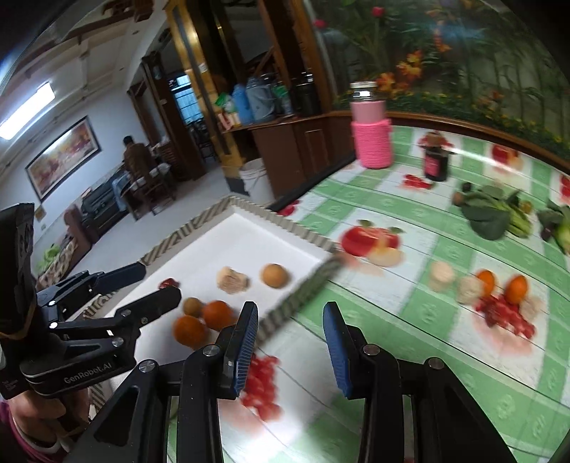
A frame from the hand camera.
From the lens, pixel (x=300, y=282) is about 200 millimetres away.
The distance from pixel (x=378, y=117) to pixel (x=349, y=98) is 1034 millimetres.
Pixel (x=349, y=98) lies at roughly 1074 millimetres from the camera.
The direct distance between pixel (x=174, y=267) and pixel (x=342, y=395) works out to 290 millimetres.
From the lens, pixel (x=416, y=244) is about 244 millimetres away.
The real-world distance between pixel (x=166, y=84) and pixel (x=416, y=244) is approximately 3937 millimetres.
